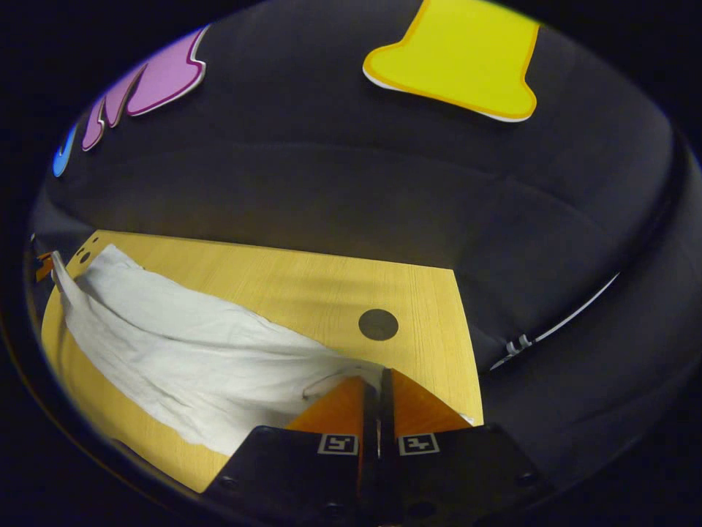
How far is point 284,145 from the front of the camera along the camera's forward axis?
0.719 ft

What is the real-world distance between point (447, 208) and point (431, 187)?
4.2 cm

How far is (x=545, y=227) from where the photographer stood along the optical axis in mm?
238

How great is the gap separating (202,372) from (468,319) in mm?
512

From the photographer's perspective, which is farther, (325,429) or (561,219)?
(561,219)

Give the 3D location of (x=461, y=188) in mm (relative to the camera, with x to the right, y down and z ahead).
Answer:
(126, -101, 240)

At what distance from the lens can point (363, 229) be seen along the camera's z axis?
333 millimetres

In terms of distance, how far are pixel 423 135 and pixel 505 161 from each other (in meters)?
0.097

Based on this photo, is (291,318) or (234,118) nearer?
(234,118)

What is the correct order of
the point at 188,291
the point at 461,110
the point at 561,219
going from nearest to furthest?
the point at 461,110, the point at 561,219, the point at 188,291

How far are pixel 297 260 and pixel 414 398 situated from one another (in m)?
0.346

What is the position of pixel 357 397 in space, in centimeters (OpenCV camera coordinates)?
(0.2, 7.9, 10.4)

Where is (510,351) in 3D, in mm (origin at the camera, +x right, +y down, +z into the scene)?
(369, 236, 421)

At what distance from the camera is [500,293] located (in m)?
0.371

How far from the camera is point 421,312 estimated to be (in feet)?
1.102

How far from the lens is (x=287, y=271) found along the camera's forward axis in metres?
0.386

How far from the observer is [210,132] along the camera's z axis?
0.194 metres

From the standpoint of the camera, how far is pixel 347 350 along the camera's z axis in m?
0.281

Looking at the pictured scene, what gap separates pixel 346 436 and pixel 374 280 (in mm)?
325

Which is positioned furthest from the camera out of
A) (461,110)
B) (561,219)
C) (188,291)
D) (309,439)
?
(188,291)

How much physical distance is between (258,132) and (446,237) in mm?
291

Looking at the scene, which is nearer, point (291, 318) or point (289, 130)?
point (289, 130)

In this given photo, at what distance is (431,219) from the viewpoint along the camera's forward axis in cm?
29.4
